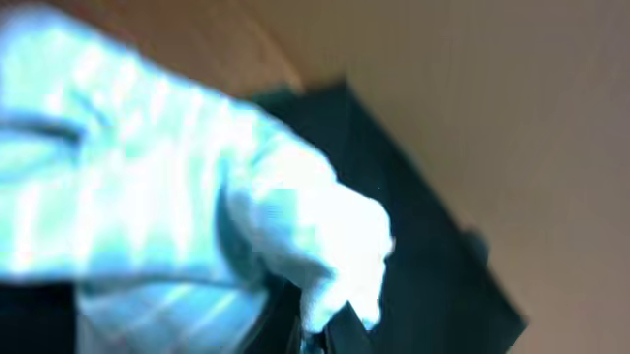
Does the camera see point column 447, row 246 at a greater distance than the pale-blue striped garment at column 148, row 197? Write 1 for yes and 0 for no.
1

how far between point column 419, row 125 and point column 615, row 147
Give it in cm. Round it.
11

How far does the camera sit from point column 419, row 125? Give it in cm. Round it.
24

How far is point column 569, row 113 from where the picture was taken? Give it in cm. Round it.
19

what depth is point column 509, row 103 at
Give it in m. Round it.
0.20

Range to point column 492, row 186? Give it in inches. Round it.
9

